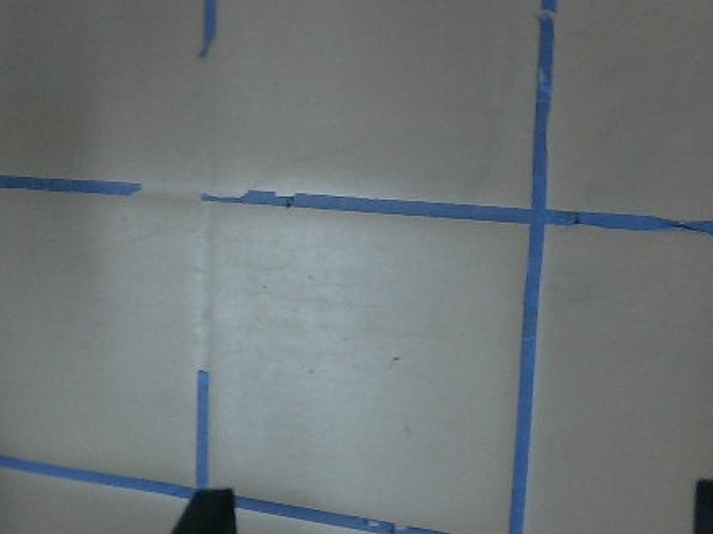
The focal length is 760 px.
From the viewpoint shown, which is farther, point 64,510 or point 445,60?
point 64,510

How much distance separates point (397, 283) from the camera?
0.541 m

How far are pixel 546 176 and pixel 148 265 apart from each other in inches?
12.32

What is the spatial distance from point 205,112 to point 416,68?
164mm

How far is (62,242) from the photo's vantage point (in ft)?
2.045

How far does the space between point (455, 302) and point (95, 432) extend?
1.063 feet

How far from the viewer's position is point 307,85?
54.0cm

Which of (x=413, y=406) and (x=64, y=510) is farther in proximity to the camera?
(x=64, y=510)

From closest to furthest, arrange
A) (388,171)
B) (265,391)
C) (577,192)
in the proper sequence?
(577,192)
(388,171)
(265,391)

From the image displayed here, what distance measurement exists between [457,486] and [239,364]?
0.187 meters

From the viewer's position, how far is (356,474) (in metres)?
0.574

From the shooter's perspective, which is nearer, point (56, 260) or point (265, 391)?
point (265, 391)

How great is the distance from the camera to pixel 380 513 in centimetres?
57.3

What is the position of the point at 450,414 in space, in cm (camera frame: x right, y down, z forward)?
(6.8, 10.6, 54.4)

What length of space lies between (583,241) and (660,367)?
0.098 m

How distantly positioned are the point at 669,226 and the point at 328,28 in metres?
0.269

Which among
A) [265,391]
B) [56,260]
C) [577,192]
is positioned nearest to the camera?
[577,192]

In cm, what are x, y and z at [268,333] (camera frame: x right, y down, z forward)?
(-6.6, 5.0, 57.9)

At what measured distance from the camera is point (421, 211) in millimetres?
528

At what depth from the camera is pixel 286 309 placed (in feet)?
1.874

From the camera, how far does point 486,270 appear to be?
52.0 centimetres

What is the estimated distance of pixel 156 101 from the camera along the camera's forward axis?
57.9cm

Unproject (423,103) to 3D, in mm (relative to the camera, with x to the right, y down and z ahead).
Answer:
(46, -113, 516)
